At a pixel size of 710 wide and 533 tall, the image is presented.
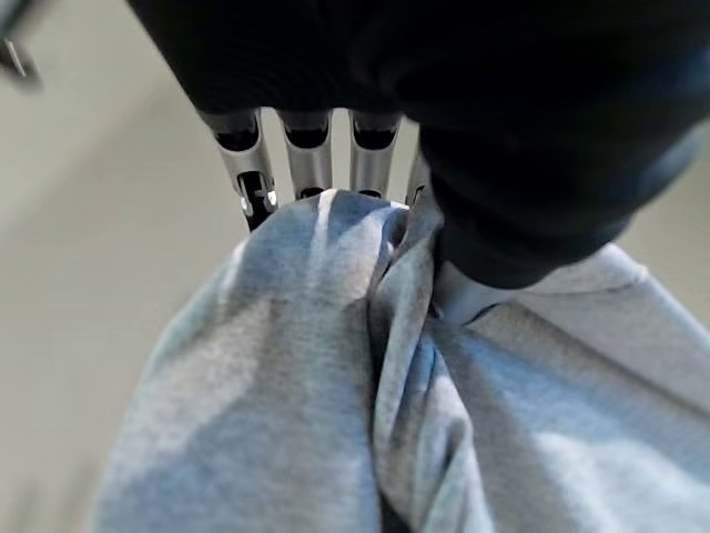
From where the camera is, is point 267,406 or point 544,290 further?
point 544,290

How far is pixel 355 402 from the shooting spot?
0.095 m

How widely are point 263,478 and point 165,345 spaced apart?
47mm

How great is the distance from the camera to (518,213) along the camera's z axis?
2.43 inches

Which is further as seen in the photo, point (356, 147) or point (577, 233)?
point (356, 147)

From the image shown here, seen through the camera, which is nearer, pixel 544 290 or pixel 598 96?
pixel 598 96

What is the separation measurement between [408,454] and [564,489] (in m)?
0.047

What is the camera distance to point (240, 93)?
0.253ft

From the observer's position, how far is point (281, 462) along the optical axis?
8.7 centimetres

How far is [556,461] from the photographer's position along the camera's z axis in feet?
0.330

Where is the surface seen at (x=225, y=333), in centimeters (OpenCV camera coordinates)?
(-4.2, 1.4, 10.5)

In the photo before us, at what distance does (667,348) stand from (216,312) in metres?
0.149

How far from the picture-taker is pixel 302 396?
9.6cm

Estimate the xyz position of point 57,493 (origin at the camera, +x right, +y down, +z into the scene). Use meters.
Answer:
(-0.163, 0.110, 0.183)

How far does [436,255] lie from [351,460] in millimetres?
60

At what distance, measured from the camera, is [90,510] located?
2.80 inches

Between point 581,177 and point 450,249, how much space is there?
0.139ft

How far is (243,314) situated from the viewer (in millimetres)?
108

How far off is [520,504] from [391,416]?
0.042m

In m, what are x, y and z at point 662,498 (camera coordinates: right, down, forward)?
(0.090, 0.064, 0.104)

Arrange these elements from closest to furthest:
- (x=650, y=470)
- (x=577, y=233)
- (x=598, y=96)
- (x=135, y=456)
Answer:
(x=598, y=96)
(x=577, y=233)
(x=135, y=456)
(x=650, y=470)

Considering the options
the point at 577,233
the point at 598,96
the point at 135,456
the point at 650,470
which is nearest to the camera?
the point at 598,96

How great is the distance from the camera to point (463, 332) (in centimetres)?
11.5
